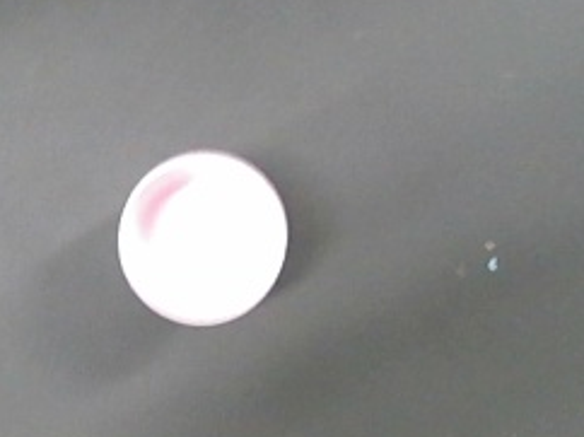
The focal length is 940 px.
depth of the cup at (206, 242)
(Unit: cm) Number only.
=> 44.8
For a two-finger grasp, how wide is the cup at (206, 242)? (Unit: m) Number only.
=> 0.079
